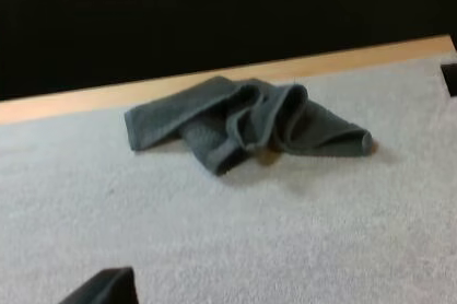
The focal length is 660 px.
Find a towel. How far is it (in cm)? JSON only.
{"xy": [226, 119], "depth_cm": 72.4}
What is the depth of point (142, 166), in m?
0.730
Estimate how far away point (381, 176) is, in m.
0.656
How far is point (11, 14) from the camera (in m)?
1.322
